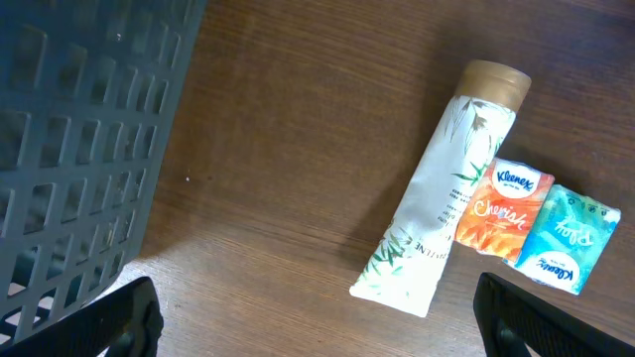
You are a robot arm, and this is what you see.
Prompt: Viewing this image upside down (turned, not mirrored), which side of the tube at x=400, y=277 is the teal pack on, right or left?
Response: left

Prompt: If objects are stored in an array ordered by image column, with index 0 at the left, which gets index 0: the teal pack or the tube?
Response: the tube

Prompt: If the photo is cropped starting at the lower edge, would the tube be removed before the teal pack?
Response: yes

